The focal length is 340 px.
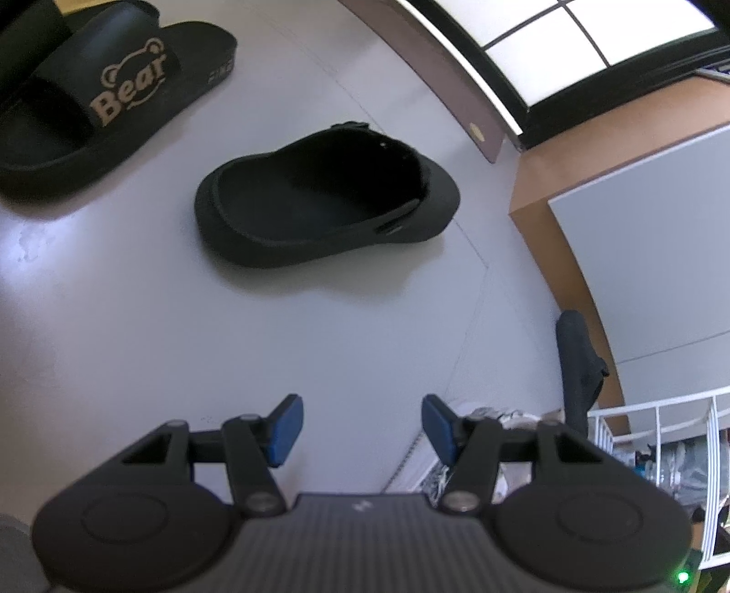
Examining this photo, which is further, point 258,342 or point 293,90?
point 293,90

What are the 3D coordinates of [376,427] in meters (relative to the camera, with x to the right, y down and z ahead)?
(0.008, 0.082, 0.251)

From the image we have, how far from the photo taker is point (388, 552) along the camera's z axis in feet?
0.149

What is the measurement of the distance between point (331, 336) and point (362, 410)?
0.060m

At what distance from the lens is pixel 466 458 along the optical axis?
72 millimetres

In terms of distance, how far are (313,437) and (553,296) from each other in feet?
1.968

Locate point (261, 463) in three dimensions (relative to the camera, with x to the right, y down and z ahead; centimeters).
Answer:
(-2.3, 3.2, 6.8)

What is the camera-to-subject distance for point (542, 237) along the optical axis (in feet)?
1.829

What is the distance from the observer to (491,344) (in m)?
0.386

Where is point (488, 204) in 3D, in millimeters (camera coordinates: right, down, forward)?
(200, -189, 499)

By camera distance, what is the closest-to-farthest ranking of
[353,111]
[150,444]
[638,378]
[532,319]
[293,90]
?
[150,444]
[293,90]
[353,111]
[532,319]
[638,378]

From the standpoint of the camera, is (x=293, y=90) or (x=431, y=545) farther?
(x=293, y=90)

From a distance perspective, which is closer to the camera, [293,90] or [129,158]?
[129,158]

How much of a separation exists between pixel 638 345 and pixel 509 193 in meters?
0.452

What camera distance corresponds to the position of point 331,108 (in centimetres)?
30.6

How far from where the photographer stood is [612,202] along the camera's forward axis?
0.432m

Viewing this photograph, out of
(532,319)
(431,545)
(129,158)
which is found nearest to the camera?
(431,545)

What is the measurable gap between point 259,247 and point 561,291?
2.062 feet

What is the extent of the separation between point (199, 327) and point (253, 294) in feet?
0.144

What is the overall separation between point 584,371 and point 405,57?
0.683 m

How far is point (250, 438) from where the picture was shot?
80 millimetres

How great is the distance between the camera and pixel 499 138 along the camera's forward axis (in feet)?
2.263

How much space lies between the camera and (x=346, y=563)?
0.140ft
